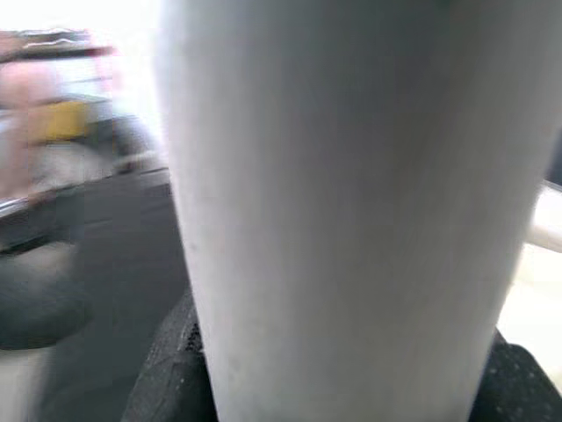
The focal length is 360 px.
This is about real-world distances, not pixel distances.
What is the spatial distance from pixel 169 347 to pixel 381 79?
54 mm

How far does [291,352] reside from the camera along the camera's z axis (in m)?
0.05

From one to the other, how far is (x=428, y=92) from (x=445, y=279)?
0.080 feet

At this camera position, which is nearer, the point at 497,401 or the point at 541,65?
the point at 541,65

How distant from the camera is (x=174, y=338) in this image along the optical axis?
6.3 cm

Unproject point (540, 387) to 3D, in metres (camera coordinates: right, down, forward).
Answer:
(0.044, 0.029, 0.059)

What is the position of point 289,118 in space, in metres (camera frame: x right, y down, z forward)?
(0.001, -0.010, 0.038)

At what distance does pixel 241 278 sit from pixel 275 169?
0.02 metres

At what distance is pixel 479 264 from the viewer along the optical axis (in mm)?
47

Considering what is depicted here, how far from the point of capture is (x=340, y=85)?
0.04 m

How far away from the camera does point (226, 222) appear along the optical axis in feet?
0.15

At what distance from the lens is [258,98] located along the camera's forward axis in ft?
0.12

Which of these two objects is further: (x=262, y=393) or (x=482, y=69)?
(x=262, y=393)

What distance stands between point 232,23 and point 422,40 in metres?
0.02

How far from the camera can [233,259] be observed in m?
0.05

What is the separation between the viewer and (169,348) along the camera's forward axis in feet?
0.20

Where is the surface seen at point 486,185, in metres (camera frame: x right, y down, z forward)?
(0.024, -0.003, 0.041)

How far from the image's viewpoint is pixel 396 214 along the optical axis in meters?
0.04

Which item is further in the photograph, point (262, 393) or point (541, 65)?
point (262, 393)

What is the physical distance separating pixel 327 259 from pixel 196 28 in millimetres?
30
